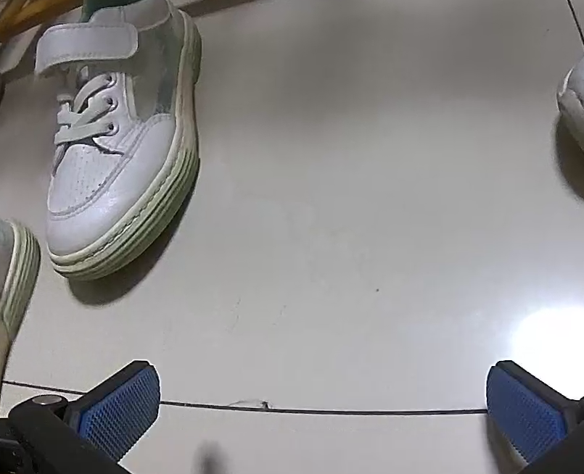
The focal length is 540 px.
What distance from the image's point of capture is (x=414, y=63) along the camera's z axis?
24.5 centimetres

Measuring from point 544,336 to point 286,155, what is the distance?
0.139m

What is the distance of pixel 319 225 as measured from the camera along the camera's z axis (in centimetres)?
22.0

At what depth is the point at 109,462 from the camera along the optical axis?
0.230 feet

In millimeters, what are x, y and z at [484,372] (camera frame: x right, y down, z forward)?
(63, 45, 167)

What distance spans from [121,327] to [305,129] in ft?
0.407

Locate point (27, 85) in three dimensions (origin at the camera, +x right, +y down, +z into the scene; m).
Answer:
(-0.221, -0.125, 0.399)

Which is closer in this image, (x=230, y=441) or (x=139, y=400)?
(x=139, y=400)

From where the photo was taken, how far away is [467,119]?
21.7 centimetres

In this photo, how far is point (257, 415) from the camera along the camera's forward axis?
19.0cm

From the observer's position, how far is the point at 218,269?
0.229m

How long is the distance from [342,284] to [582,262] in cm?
8.9

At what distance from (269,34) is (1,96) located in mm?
264

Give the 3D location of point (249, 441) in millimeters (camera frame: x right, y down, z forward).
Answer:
(-16, 74, 186)

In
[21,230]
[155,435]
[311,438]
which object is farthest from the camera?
[21,230]

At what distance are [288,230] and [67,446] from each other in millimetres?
159

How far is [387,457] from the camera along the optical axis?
0.166 meters

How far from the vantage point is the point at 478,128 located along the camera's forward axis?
0.699 ft

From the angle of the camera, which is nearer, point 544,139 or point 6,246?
point 544,139

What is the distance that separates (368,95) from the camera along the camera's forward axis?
0.804 feet

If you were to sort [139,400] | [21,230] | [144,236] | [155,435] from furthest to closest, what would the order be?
[21,230] > [144,236] > [155,435] > [139,400]

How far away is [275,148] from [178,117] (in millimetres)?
51

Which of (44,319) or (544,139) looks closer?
(544,139)
